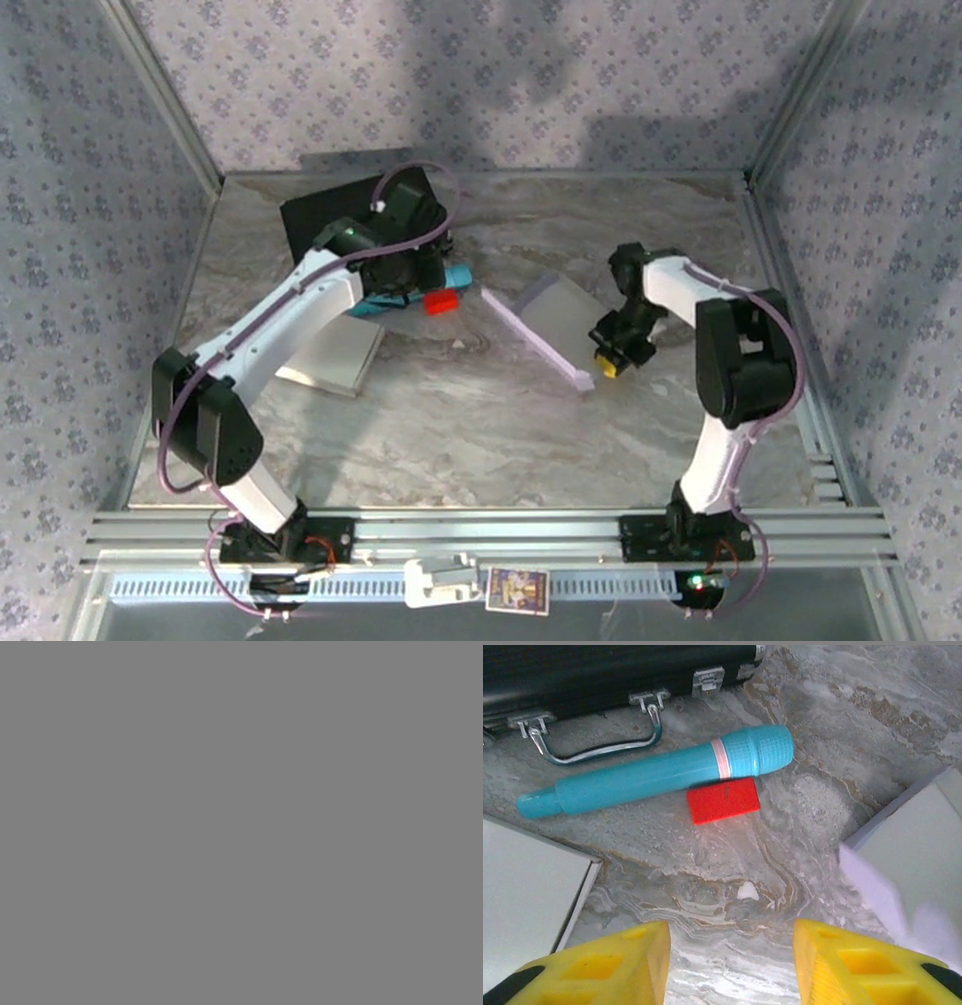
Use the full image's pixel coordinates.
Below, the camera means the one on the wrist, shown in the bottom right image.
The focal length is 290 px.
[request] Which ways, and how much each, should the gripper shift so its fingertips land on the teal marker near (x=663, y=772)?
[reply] 5.5 cm to the left, 0.6 cm up, 16.9 cm forward.
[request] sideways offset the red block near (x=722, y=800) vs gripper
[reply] 0.6 cm to the left.
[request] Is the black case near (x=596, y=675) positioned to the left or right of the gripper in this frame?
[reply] Left.
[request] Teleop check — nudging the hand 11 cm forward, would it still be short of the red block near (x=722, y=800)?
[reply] Yes.
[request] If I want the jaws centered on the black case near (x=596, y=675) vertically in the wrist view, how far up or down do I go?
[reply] 7.8 cm up.
